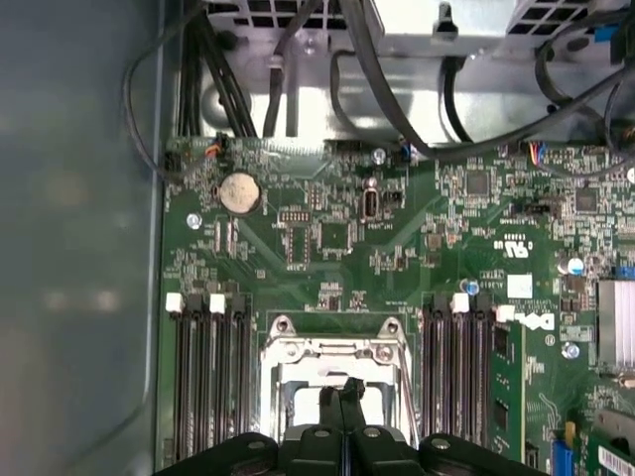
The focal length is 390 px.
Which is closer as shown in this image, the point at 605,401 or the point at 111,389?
the point at 111,389

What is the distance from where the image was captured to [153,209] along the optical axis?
19.7 cm

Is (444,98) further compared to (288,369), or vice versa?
(444,98)

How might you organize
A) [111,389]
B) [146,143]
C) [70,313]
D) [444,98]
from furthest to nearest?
1. [444,98]
2. [146,143]
3. [111,389]
4. [70,313]

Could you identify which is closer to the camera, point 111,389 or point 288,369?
point 111,389

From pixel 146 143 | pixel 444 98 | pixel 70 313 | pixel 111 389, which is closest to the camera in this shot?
pixel 70 313

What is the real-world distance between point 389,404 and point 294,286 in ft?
0.252

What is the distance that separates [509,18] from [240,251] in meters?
0.149

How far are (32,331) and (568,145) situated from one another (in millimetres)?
250

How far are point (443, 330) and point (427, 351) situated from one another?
1.3 cm

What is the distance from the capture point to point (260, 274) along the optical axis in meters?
0.203

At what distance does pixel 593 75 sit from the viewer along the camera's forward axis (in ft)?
0.738

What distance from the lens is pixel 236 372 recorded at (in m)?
0.199

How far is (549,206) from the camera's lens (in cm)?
19.6

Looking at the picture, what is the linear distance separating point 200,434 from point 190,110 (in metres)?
0.173

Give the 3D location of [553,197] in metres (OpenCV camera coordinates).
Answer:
(0.126, -0.024, 0.207)

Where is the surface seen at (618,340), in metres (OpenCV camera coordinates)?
(0.149, 0.048, 0.192)

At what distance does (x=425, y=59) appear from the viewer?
0.730 ft

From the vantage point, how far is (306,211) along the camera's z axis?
0.205 meters

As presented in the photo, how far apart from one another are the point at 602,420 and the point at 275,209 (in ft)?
0.601

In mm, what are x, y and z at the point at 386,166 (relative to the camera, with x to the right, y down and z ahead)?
(37, -41, 207)

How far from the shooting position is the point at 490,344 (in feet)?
0.642

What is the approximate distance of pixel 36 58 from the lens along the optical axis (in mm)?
113
